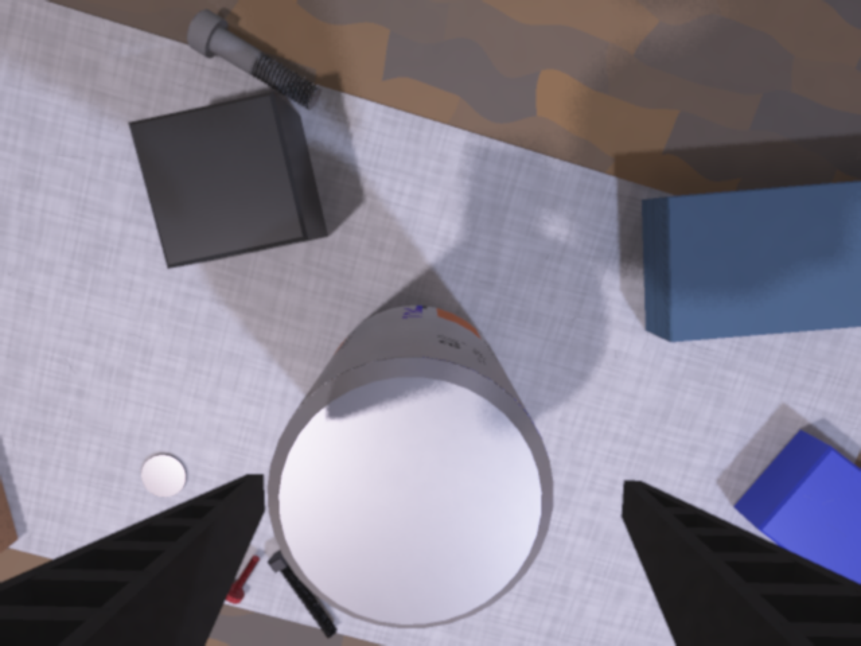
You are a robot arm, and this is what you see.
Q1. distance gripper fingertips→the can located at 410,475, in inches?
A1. 1.4 inches

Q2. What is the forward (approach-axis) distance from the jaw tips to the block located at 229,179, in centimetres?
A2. 9.3 centimetres

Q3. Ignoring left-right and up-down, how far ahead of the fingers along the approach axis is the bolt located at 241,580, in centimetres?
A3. 13.0 centimetres

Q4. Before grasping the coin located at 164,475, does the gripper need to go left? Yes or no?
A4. yes

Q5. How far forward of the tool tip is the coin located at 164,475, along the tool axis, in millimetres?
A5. 135 millimetres

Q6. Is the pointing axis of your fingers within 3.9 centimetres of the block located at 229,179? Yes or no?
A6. no

